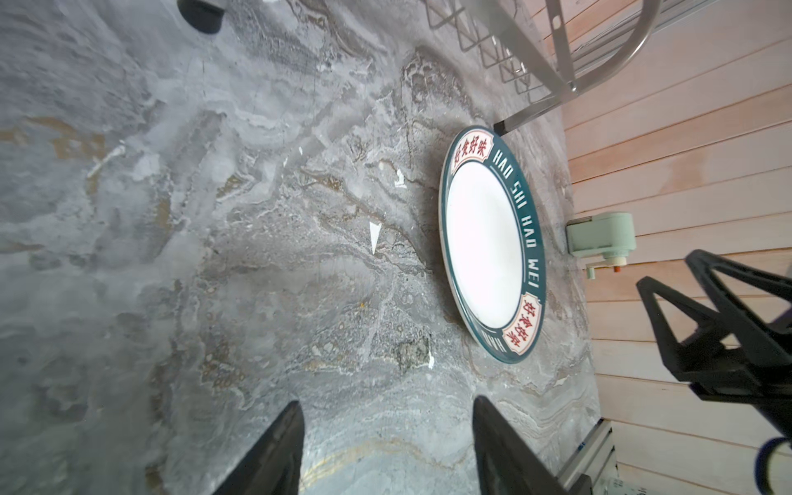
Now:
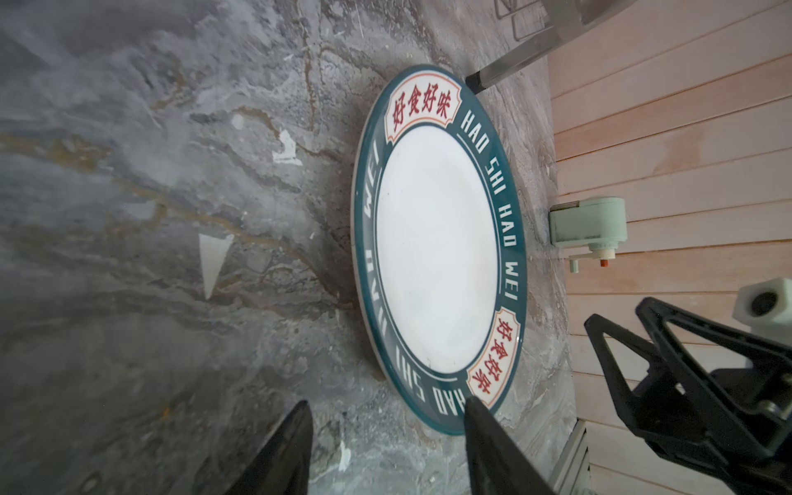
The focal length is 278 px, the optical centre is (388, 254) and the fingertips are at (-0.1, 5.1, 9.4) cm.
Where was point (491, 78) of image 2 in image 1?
[513, 125]
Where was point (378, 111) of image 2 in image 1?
[450, 155]
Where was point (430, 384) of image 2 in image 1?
[480, 328]
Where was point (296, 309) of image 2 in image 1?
[406, 267]
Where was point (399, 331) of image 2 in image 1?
[458, 293]
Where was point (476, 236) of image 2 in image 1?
[504, 238]
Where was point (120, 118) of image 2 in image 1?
[344, 167]
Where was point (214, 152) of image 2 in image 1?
[373, 182]
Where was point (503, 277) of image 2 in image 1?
[527, 271]
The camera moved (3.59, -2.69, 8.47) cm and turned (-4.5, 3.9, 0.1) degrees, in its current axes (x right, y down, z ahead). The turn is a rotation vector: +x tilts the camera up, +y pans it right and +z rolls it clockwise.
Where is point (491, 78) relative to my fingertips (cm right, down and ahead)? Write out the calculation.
Same point in image 1: (513, 125)
Lens distortion: small
Without the rotation = (513, 125) rotated by (4.5, -3.9, -0.1) degrees = (495, 101)
Disparity in y = 101 - 78 = 23 px
Pixels from centre = 101 - 254 = -153 px
Depth = (focal length * move down - pixels from centre * move ahead) / disparity = (278 * (-2.69) - (-153) * 8.47) / 23 = (-747.82 - (-1295.91)) / 23 = 548.09 / 23 = 23.8 cm
Right of the camera ~ 8.8 cm
Down from the camera ~ -14.2 cm
From the fingertips = (right, down, depth) - fingertips = (8.8, -14.2, 23.8) - (-0.1, 5.1, 9.4) = (8.9, -19.3, 14.4) cm
Between the fingers? no
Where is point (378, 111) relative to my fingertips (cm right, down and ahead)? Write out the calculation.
Same point in image 1: (450, 155)
Lens distortion: small
Without the rotation = (450, 155) rotated by (4.5, -3.9, -0.1) degrees = (432, 131)
Disparity in x = 432 - 378 = 54 px
Pixels from centre = 432 - 388 = 44 px
Depth = (focal length * move right - pixels from centre * move ahead) / disparity = (278 * 3.59 - 44 * 8.47) / 54 = (998.02 - 372.68) / 54 = 625.34 / 54 = 11.6 cm
Right of the camera ~ -0.4 cm
Down from the camera ~ -5.6 cm
From the fingertips = (right, down, depth) - fingertips = (-0.4, -5.6, 11.6) - (-0.1, 5.1, 9.4) = (-0.3, -10.7, 2.2) cm
Between the fingers? no
